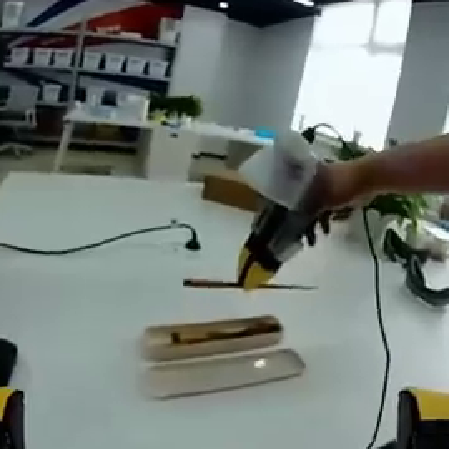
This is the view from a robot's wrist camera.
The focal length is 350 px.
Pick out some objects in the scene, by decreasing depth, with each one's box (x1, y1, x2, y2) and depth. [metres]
green potted plant: [150, 95, 203, 120]; 3.653 m
cardboard box: [201, 171, 261, 213]; 1.218 m
green potted plant: [338, 141, 427, 251]; 1.072 m

